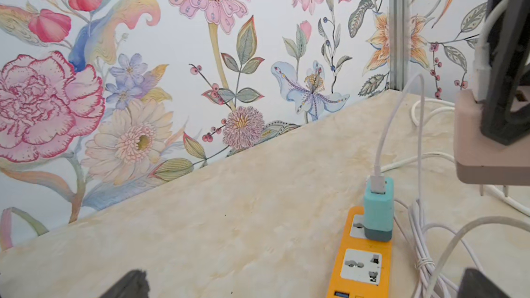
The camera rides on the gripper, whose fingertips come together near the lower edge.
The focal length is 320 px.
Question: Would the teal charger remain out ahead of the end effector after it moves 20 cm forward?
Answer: no

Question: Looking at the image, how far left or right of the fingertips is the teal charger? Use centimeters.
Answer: 7.0 cm to the right

